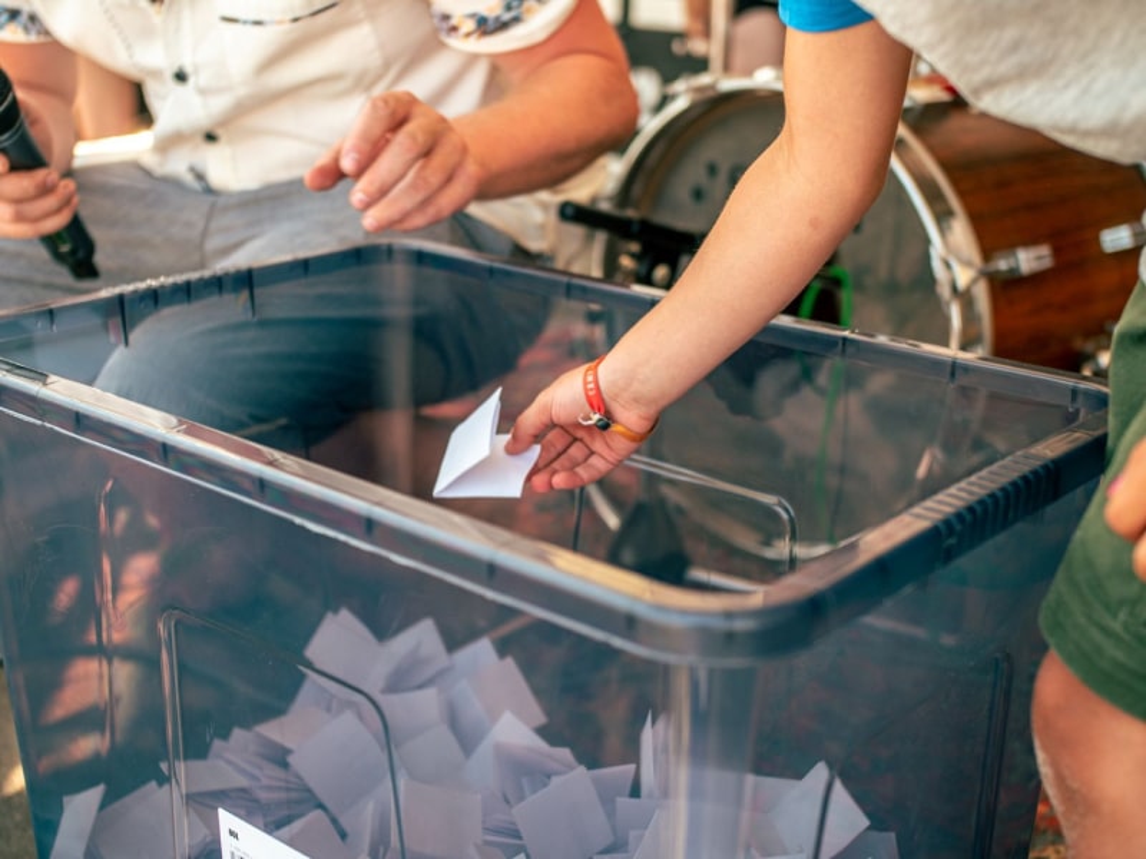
Query: How far into the scene is the folded white ballot paper at (483,458), counting from the camera (centimetres)?
Result: Roughly 112.4 cm.
Query: Am I right that the folded white ballot paper at (483,458) is wider than 3 cm?
Result: Yes.
